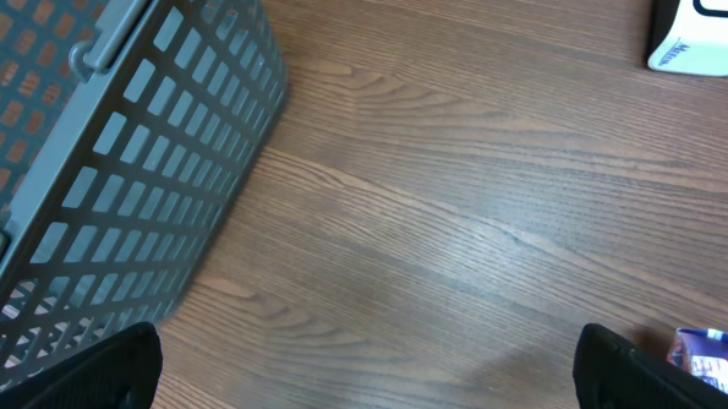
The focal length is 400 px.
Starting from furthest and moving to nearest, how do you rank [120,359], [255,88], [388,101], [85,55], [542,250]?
[388,101]
[542,250]
[255,88]
[85,55]
[120,359]

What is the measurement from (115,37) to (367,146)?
11.45 inches

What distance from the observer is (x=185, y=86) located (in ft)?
0.910

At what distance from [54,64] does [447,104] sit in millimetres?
438

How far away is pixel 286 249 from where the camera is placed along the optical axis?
45.0 centimetres

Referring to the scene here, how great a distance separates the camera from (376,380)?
16.28 inches

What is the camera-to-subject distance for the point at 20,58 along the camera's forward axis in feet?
1.317

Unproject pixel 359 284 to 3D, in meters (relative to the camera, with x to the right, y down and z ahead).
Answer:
(-0.005, 0.087, 0.432)

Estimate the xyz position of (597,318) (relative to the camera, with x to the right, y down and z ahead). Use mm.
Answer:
(232, 113, 393)

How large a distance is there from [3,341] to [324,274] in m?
0.269

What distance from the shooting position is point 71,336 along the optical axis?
0.936ft

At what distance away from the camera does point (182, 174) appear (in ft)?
1.055

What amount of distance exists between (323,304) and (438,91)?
27.1 centimetres

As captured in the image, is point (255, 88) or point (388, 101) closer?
point (255, 88)

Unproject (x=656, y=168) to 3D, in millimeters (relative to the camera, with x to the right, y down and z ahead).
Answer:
(301, -37, 407)

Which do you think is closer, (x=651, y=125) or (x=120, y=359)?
(x=120, y=359)

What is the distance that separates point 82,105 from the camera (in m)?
0.198

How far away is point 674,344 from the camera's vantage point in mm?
370

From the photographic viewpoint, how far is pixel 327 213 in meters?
0.449

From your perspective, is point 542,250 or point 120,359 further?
point 542,250

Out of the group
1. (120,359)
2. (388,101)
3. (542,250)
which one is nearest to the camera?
(120,359)

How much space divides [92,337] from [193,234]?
0.388ft

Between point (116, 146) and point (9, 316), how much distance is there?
0.121 metres
